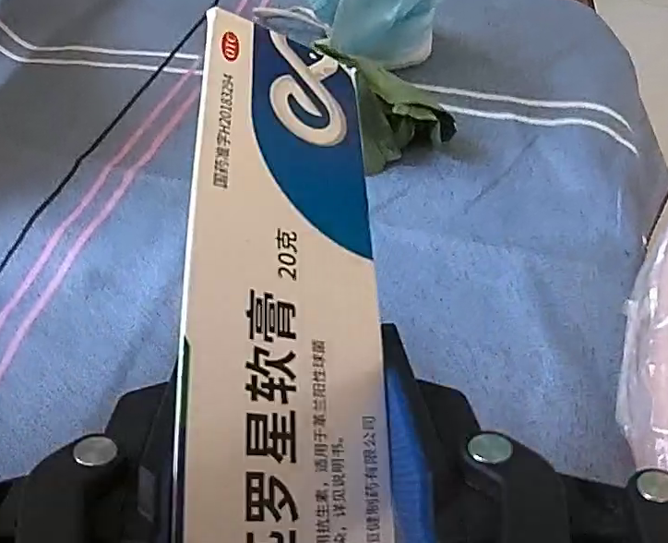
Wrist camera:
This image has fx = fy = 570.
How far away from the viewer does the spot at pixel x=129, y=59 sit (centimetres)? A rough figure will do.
31 centimetres
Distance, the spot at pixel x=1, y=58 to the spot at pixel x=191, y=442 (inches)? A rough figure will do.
14 inches
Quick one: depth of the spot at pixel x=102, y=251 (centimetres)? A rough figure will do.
23 centimetres
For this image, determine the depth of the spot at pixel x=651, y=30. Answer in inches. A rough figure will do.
40 inches
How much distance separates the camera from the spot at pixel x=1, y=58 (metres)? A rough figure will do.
0.32 metres
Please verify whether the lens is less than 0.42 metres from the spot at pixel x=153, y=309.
Yes
